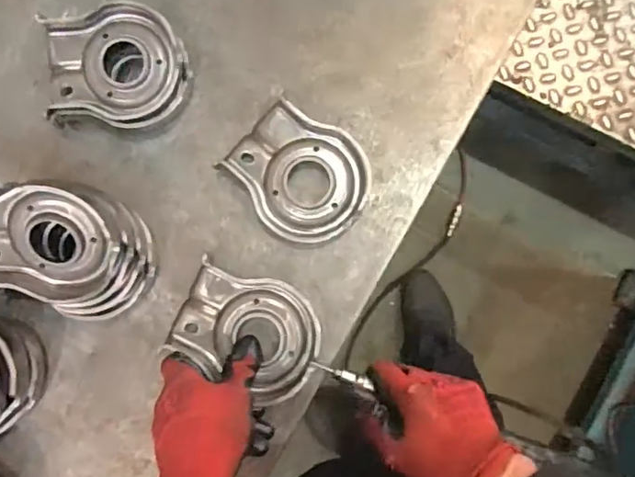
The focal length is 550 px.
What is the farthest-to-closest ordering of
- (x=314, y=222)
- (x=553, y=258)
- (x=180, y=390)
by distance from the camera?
(x=553, y=258) → (x=314, y=222) → (x=180, y=390)

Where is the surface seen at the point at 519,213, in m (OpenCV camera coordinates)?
(0.449, -0.056, 1.232)

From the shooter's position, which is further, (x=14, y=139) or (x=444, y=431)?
(x=14, y=139)

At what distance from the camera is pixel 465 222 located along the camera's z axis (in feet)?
3.881

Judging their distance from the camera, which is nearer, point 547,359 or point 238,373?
point 238,373

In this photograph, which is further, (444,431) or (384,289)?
(384,289)

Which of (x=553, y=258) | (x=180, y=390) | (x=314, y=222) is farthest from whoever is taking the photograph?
(x=553, y=258)

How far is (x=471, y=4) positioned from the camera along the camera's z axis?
0.497m

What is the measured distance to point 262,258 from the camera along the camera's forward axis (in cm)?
49.1

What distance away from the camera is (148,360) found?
48.8 cm

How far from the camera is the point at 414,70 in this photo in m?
0.498

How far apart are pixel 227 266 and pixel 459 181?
33.97 inches

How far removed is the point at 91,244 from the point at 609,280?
41.62 inches

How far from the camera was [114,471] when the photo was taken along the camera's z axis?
0.487 meters

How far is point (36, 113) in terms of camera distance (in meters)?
0.517

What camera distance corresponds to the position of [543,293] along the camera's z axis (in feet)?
3.745

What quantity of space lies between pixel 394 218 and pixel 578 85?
624mm

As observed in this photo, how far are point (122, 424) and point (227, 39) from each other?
361 mm

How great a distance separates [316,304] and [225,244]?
9.7 centimetres

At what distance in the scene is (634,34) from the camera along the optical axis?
0.923 m

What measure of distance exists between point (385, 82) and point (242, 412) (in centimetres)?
30.8

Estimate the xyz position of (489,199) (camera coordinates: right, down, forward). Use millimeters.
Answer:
(385, -87, 1238)

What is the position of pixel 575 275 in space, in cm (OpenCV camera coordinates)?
(52.3, 7.4, 113.2)
